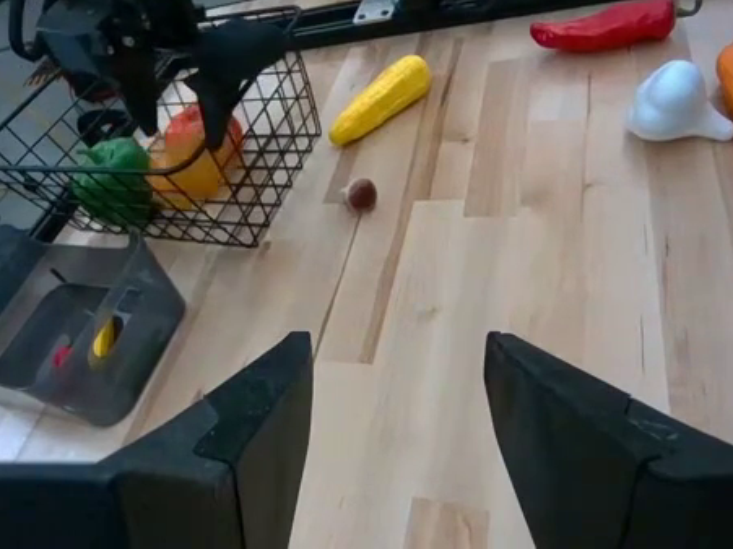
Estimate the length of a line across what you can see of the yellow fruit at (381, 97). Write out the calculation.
Physical span ≈ 11.7 cm
Edge pixels: (330, 131), (428, 66)
Apparent span = √((428 - 330)² + (131 - 66)²) = 118 px
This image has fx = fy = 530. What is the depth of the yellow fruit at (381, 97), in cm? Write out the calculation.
Distance from the camera = focal length × physical span / apparent span = 530 × 11.7 / 118 = 52.6 cm
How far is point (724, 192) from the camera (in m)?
0.362
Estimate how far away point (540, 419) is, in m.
0.081
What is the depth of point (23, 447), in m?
0.409
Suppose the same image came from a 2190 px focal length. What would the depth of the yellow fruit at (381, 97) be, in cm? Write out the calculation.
Distance from the camera = focal length × physical span / apparent span = 2190 × 11.7 / 118 = 217.1 cm
